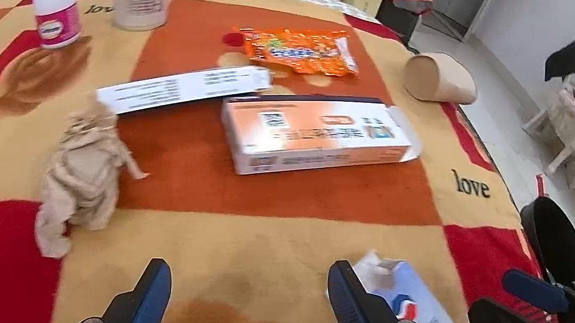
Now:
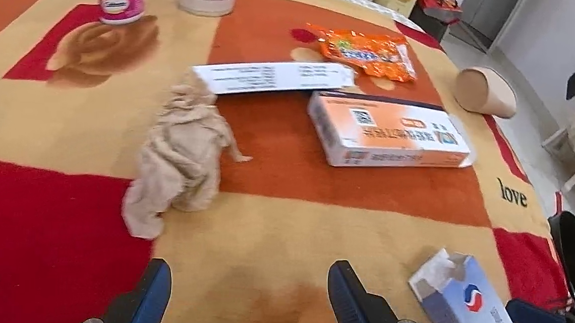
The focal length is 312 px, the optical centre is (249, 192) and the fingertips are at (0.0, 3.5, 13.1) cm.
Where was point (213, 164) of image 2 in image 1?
[110, 183]
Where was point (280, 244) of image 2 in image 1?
[178, 259]
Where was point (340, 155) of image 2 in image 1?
[245, 163]
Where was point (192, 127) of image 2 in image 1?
[87, 150]
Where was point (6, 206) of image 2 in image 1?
out of view
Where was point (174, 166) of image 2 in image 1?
[69, 189]
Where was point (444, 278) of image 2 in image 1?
[376, 286]
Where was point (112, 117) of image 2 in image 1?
[37, 143]
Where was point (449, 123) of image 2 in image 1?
[387, 115]
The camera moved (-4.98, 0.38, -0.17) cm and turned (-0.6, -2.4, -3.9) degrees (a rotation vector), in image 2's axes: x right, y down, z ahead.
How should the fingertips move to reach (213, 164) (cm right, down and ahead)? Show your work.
Match in image 1: (110, 183)
Lens distortion: too large to triangulate
Estimated depth ≈ 16.2 cm
Right of the camera = (x - centre x) × depth / focal length = (213 - 249) × 16.2 / 312 = -1.9 cm
Down from the camera = (y - centre y) × depth / focal length = (164 - 192) × 16.2 / 312 = -1.5 cm
From the fingertips = (right, down, depth) - fingertips = (-1.9, -1.5, 16.2) - (0.0, 3.5, 13.1) = (-1.9, -5.0, 3.1) cm
Between the fingers? no
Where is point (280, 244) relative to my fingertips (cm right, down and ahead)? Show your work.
Match in image 1: (178, 259)
Lens distortion: small
Without the rotation = (178, 259) rotated by (0.6, 2.4, 3.9) degrees = (188, 251)
Shift in x = 188 - 280 = -92 px
Pixels from centre = 188 - 249 = -61 px
Depth = (focal length × move right - pixels from centre × move ahead) / shift = (312 × (-4.98) - (-61) × (-0.17)) / (-92) = (-1553.76 - 10.37) / (-92) = -1564.13 / (-92) = 17.0 cm
Right of the camera = (x - centre x) × depth / focal length = (280 - 249) × 17.0 / 312 = 1.7 cm
Down from the camera = (y - centre y) × depth / focal length = (244 - 192) × 17.0 / 312 = 2.8 cm
From the fingertips = (right, down, depth) - fingertips = (1.7, 2.8, 17.0) - (0.0, 3.5, 13.1) = (1.7, -0.7, 3.9) cm
Between the fingers? no
